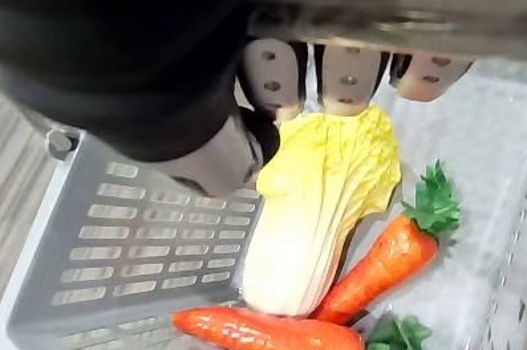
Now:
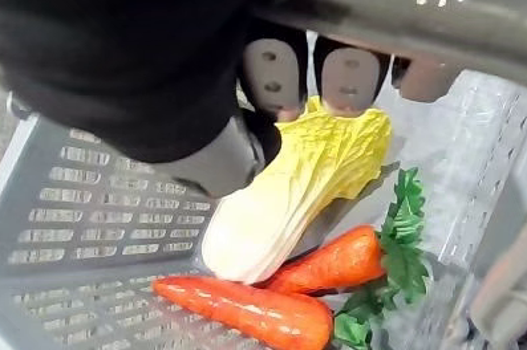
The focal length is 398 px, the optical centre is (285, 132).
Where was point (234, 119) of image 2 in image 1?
on the gripper
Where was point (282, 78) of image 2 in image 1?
on the gripper
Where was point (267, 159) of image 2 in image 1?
on the gripper
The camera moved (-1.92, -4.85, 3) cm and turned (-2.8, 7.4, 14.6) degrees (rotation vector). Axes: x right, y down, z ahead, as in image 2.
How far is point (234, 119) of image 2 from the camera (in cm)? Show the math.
In image 1: it moves with the camera, so can't triangulate
Depth ~ 9.1 cm
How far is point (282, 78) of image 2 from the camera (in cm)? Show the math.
In image 1: it moves with the camera, so can't triangulate
Depth ~ 9.5 cm
